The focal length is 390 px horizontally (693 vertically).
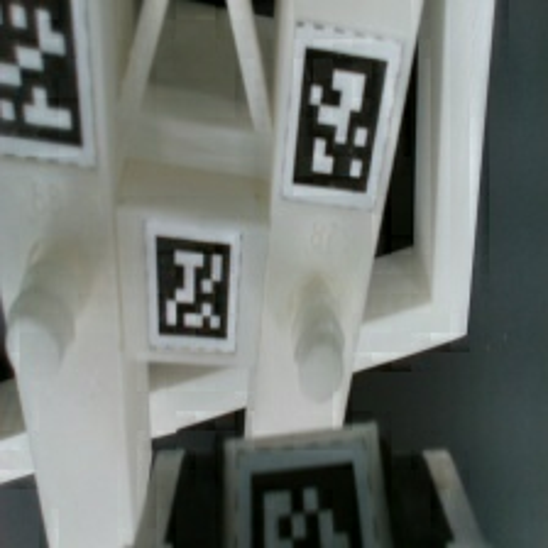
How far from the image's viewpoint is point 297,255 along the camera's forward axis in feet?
0.356

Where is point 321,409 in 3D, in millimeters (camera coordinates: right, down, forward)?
(15, 26, 129)

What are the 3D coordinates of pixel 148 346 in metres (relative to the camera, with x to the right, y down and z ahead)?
(-0.039, 0.013, 0.116)

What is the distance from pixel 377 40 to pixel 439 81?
0.097m

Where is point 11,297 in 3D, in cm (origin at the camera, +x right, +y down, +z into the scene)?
(-7.3, 0.4, 10.5)

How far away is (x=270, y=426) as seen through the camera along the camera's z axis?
0.131m

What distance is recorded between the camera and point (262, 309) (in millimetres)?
114

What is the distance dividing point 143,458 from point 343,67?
4.71 inches

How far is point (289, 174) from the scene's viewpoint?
10.0 cm

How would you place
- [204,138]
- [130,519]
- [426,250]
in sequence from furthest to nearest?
[426,250]
[130,519]
[204,138]

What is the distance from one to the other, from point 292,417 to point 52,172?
8.1cm

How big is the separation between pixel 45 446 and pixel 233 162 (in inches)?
3.21

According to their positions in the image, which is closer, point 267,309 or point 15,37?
point 15,37

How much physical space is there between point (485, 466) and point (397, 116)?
277mm

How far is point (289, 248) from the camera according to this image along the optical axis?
0.353 feet

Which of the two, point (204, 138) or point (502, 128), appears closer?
point (204, 138)

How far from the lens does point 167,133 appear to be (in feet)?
0.338

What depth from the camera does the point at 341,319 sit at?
117 millimetres

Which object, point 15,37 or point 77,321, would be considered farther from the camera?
point 77,321

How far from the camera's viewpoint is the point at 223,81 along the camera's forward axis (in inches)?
4.70

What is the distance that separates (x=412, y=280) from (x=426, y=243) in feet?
0.056

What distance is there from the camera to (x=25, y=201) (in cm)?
9.7

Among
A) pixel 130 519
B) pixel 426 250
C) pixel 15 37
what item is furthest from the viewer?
pixel 426 250
